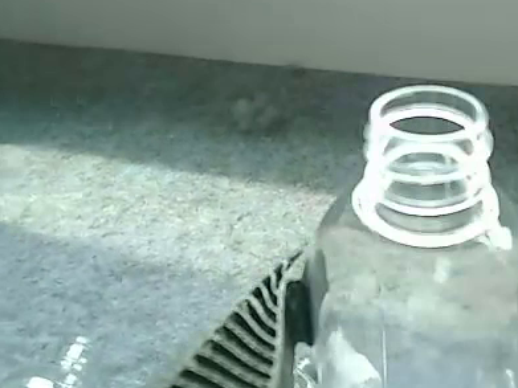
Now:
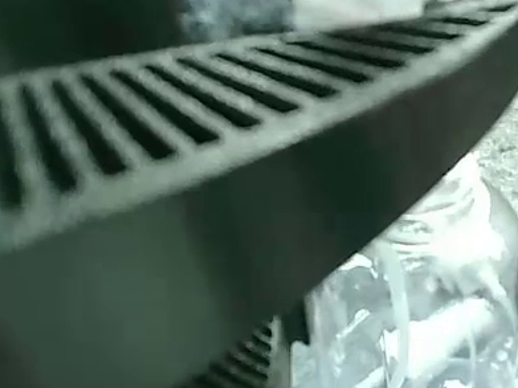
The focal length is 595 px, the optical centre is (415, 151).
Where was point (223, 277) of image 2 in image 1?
out of view
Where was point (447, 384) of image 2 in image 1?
out of view
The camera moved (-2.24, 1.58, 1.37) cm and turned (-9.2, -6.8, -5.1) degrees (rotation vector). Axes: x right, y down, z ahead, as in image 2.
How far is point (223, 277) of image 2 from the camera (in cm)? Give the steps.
Same point in image 1: out of view, so can't triangulate
Estimated depth ≈ 4.7 cm
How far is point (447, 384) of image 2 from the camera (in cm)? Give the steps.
Same point in image 1: out of view, so can't triangulate
Estimated depth ≈ 11.9 cm
